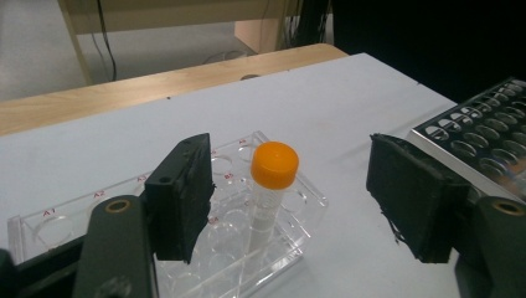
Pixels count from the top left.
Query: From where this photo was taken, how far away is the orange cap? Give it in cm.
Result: 11.9
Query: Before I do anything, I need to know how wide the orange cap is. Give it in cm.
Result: 2.0
